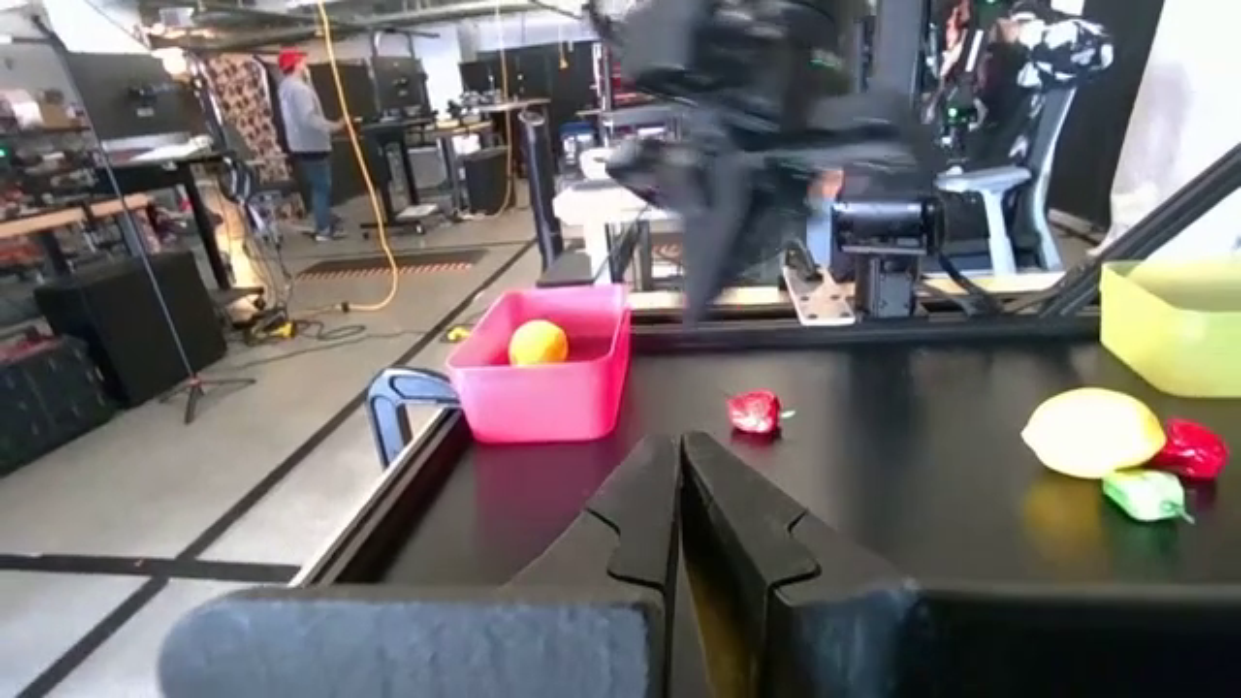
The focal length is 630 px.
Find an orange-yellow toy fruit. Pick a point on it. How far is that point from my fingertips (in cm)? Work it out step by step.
Where the fingertips would meet: at (683, 464), depth ≈ 11.0 cm
Orange-yellow toy fruit: at (538, 344), depth ≈ 56.0 cm
Ahead = object depth - fingertip depth = 56.0 - 11.0 = 45.0 cm
Right of the fingertips ≈ -8.7 cm
Down from the fingertips ≈ -2.8 cm
Distance = √(ahead² + right² + down²) = √(45.0² + (-8.7)² + (-2.8)²) = 45.9 cm
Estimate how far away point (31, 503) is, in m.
2.115
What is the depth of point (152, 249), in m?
3.297
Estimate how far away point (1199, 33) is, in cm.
247.0
